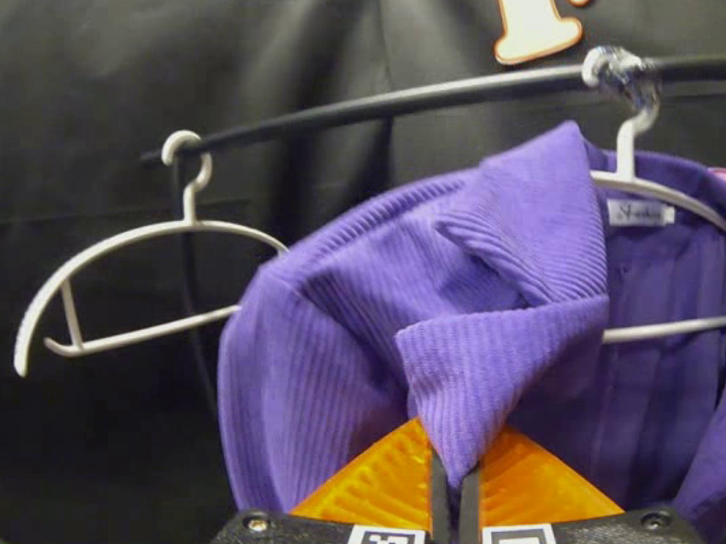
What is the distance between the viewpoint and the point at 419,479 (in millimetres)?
101

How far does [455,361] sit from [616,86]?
0.195 m

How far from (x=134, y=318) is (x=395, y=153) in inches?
22.30

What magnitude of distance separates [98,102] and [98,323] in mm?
286

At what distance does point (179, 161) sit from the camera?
356mm

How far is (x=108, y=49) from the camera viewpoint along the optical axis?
1.365 ft

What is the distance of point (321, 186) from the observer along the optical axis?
2.264 ft

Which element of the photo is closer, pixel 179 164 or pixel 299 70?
pixel 179 164

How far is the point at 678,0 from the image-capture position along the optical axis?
0.410 m

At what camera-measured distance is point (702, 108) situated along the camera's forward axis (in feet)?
1.391

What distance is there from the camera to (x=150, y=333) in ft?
1.107

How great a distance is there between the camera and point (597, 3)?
19.74 inches

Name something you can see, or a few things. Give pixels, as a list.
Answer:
- purple garment (524,326)
- empty hanger (130,286)
- white hanger (627,175)

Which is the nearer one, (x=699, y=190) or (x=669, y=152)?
(x=699, y=190)

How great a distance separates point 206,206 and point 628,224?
49.7cm

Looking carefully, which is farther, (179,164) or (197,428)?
(197,428)

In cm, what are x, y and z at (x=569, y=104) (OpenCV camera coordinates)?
(31.2, -29.0, 56.6)

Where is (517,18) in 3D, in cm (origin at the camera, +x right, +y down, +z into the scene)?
(25.1, -49.7, 59.9)
